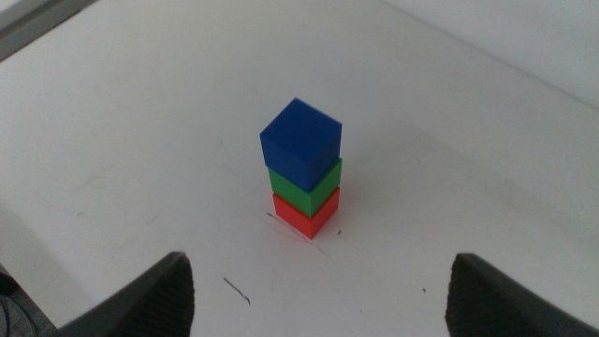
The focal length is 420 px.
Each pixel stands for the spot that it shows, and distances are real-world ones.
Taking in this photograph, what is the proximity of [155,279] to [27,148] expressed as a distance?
54.0 centimetres

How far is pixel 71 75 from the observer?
587mm

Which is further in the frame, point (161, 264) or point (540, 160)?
point (540, 160)

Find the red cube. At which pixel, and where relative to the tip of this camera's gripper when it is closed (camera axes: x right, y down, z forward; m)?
(301, 222), offset (-0.004, 0.026, 0.324)

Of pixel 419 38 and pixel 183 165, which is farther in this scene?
pixel 419 38

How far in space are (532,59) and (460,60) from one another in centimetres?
8.9

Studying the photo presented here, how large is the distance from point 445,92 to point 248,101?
259 millimetres

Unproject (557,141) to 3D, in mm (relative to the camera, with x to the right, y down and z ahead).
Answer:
(316, -32, 522)

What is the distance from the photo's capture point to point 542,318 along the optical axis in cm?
8.2

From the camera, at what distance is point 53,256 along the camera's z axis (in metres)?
0.466

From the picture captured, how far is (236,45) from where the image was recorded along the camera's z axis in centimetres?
59.8

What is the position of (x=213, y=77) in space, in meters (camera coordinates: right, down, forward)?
(-0.116, -0.122, 0.572)

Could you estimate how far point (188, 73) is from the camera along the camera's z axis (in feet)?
1.894

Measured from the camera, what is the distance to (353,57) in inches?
22.81

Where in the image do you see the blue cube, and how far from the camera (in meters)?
[300, 140], 0.341 meters

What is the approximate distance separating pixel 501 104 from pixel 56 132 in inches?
22.55

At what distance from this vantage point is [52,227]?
0.483 m

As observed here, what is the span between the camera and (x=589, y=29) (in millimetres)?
490

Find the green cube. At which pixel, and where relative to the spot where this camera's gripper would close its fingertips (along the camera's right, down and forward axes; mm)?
(297, 196), offset (-9, -5, 274)

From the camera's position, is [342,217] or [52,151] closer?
[342,217]
